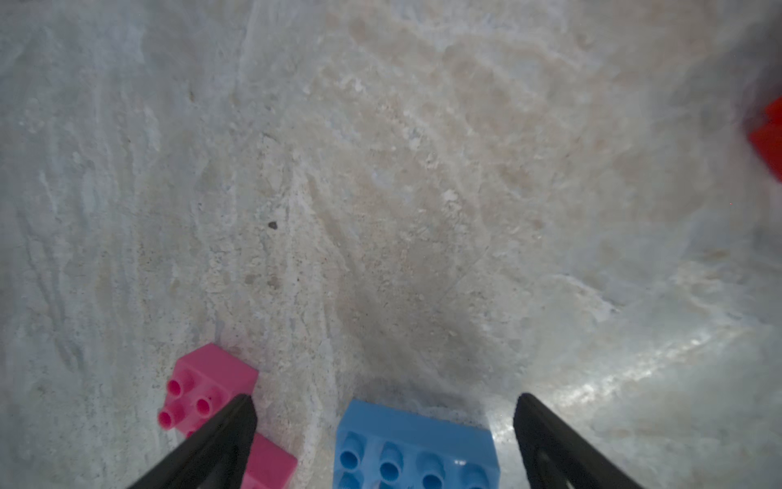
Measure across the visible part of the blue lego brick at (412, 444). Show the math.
Actual size: about 6.5 cm
Endpoints: (336, 444), (493, 444)
Size in the image = 493 - 336 = 157 px
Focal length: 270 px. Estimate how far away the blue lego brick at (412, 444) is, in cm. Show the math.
Depth = focal length * actual size / size in the image = 270 * 6.5 / 157 = 11.2 cm
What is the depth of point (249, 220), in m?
0.136
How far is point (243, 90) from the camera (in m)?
0.131
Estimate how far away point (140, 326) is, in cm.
15.6
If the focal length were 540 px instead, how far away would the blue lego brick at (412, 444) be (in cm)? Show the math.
Depth = focal length * actual size / size in the image = 540 * 6.5 / 157 = 22.4 cm
